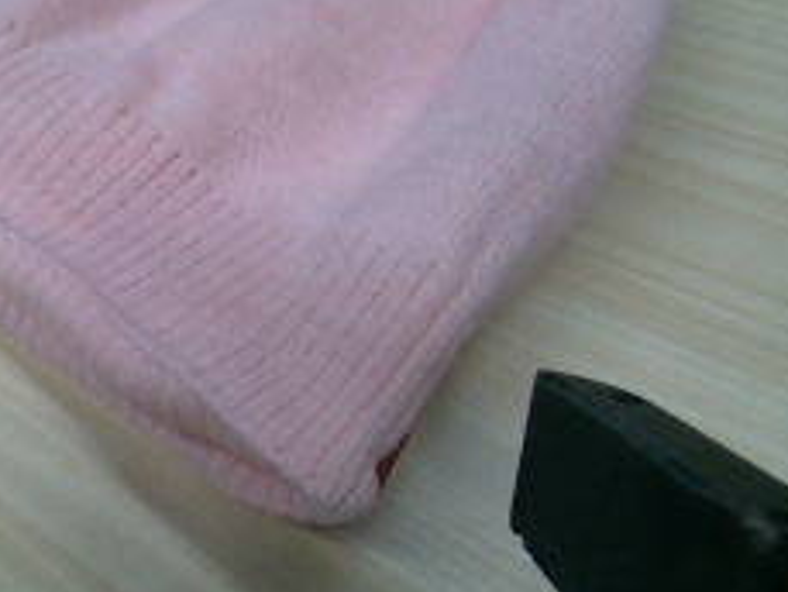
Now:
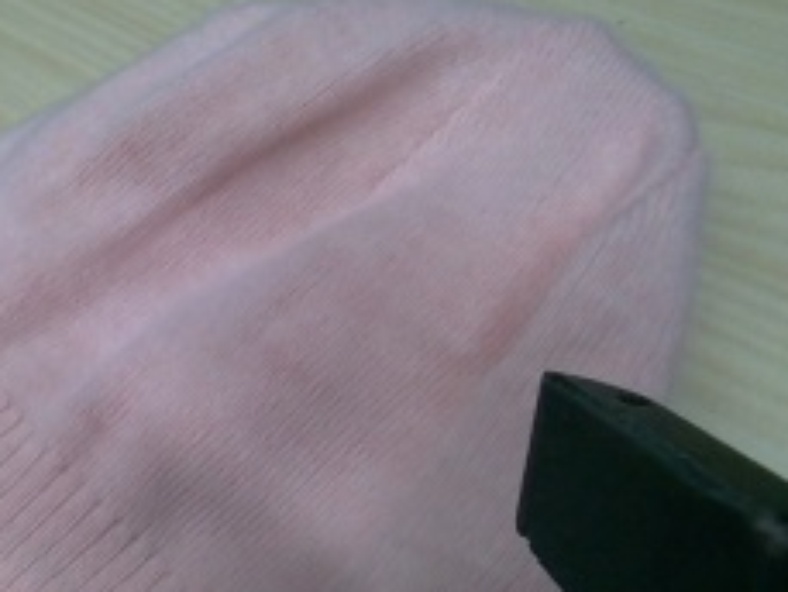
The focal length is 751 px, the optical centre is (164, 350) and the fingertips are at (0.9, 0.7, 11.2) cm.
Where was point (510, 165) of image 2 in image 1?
out of view
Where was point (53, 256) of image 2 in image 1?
out of view
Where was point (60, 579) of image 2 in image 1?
[124, 208]
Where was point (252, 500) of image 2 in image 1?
[301, 138]
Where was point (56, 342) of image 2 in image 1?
[103, 35]
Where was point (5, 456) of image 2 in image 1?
[67, 105]
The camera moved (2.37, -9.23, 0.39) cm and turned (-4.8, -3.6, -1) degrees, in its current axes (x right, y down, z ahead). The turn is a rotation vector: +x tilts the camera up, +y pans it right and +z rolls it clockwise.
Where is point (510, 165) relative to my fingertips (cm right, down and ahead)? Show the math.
In image 1: out of view, so can't triangulate
Depth by eye ~ 16.7 cm
Right of the camera = (x - centre x) * depth / focal length = (510 - 164) * 16.7 / 751 = 7.7 cm
Down from the camera = (y - centre y) * depth / focal length = (165 - 350) * 16.7 / 751 = -4.1 cm
From the fingertips = (right, down, depth) - fingertips = (7.7, -4.1, 16.7) - (0.9, 0.7, 11.2) = (6.8, -4.8, 5.5) cm
Between the fingers? no
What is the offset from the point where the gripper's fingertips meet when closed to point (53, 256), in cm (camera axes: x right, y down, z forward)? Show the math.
In image 1: out of view, so can't triangulate
Depth by eye ~ 17.8 cm
Right of the camera = (x - centre x) * depth / focal length = (53 - 164) * 17.8 / 751 = -2.6 cm
Down from the camera = (y - centre y) * depth / focal length = (256 - 350) * 17.8 / 751 = -2.2 cm
From the fingertips = (right, down, depth) - fingertips = (-2.6, -2.2, 17.8) - (0.9, 0.7, 11.2) = (-3.5, -2.9, 6.6) cm
Between the fingers? no
